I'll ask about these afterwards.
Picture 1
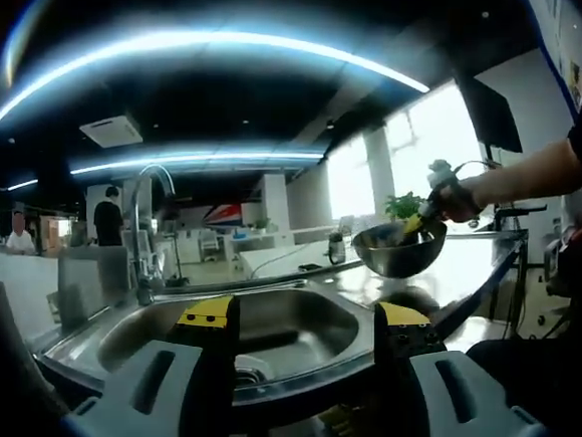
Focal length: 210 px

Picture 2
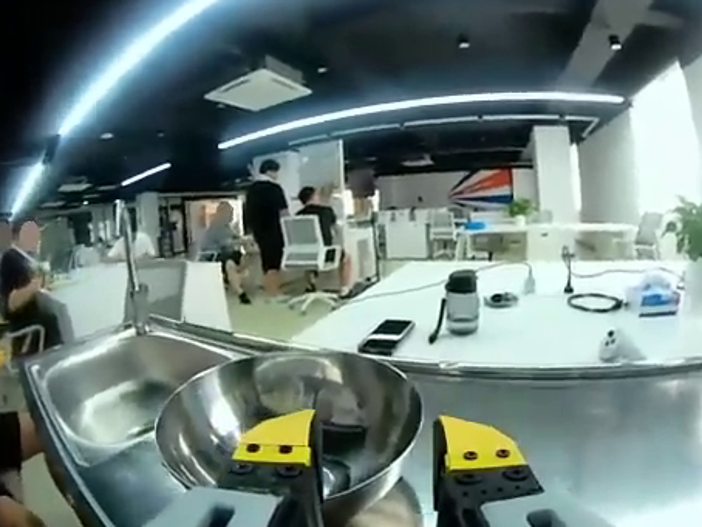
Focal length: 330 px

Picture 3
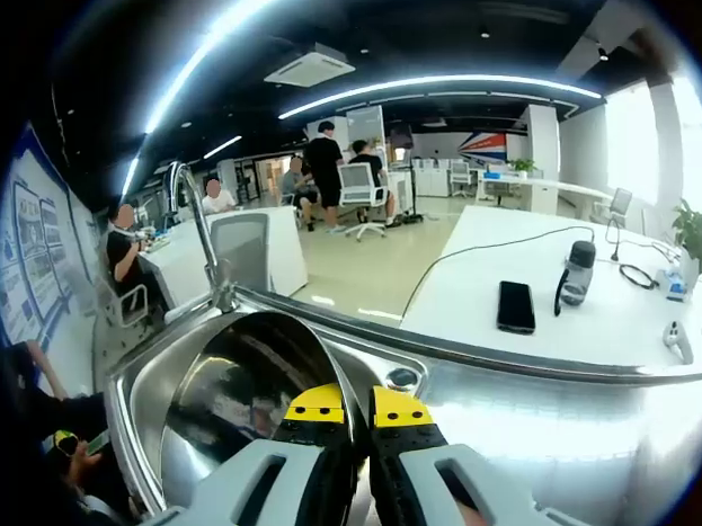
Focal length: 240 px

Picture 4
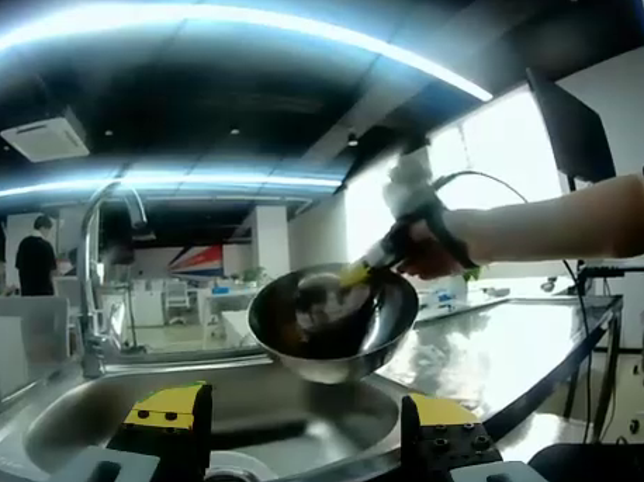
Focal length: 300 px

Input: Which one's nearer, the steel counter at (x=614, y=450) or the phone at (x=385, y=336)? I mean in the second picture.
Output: the steel counter
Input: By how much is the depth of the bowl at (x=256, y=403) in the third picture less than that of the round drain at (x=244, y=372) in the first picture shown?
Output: 0.18 m
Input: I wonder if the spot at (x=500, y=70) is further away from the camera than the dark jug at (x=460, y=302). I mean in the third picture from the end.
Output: yes
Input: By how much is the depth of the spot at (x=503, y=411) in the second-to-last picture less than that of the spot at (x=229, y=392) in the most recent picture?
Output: 0.24 m
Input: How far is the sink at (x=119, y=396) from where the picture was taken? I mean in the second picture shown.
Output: 0.54 m
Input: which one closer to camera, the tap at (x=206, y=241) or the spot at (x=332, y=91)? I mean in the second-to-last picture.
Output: the tap at (x=206, y=241)
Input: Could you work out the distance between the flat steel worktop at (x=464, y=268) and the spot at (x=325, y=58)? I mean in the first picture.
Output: 2.34 m
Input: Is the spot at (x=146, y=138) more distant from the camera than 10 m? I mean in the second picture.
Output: no
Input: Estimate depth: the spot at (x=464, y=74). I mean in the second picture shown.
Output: 3.29 m
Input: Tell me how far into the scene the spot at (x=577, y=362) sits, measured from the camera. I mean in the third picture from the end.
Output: 0.45 m
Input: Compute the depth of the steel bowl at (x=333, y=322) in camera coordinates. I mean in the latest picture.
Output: 0.36 m
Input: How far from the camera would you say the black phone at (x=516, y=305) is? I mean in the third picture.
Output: 0.38 m
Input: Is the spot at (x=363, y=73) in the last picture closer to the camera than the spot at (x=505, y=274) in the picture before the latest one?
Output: no
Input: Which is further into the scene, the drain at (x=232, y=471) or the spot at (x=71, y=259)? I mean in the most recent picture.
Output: the spot at (x=71, y=259)
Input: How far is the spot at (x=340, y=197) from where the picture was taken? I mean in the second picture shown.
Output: 4.40 m
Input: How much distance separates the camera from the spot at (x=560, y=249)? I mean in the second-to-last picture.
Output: 0.56 m
